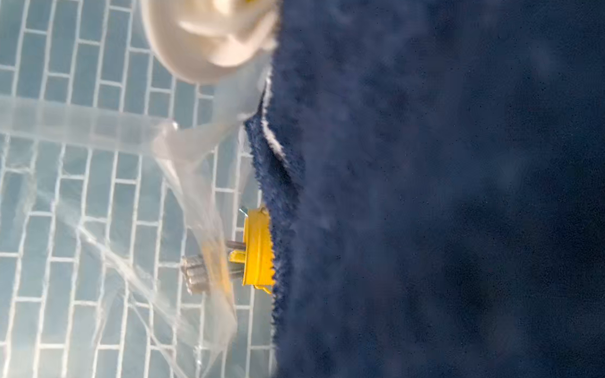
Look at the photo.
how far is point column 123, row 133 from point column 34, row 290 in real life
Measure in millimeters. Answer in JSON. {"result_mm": 263}
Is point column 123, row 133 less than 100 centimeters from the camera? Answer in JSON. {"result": true}
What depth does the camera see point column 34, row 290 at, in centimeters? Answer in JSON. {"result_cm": 55.4}
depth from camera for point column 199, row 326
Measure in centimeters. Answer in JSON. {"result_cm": 60.8}
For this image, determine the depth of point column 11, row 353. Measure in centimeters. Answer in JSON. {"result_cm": 54.3}
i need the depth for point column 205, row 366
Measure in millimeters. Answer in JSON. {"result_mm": 605}
